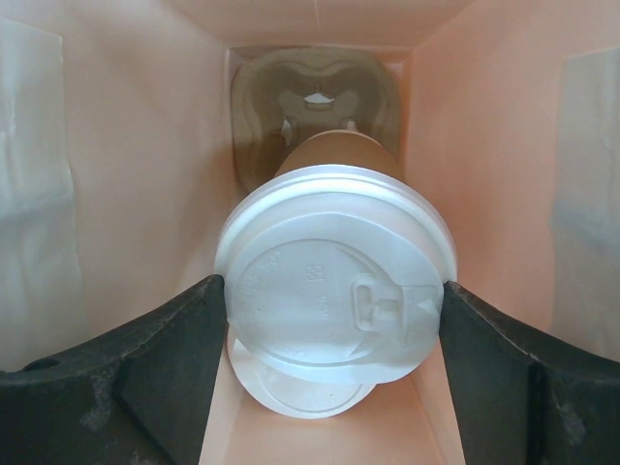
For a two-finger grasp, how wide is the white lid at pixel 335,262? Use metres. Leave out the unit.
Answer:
0.07
